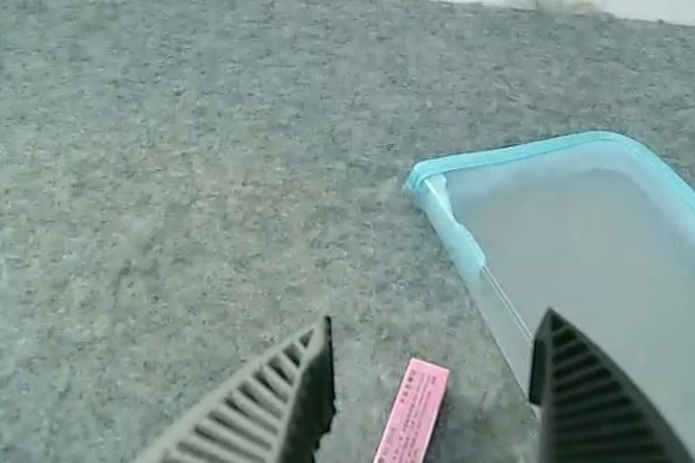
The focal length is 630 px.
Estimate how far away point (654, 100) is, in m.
0.335
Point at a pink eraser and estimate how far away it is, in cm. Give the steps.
Location: (403, 443)
Opposite edges: (382, 439), (426, 453)
Span in pixels = √((426 − 382)² + (453 − 439)²) = 46 px
True span ≈ 1.5 cm
Depth = focal length × true span / span in pixels = 630 × 1.5 / 46 = 20.5 cm
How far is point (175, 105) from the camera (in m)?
0.323
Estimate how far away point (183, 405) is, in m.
0.229
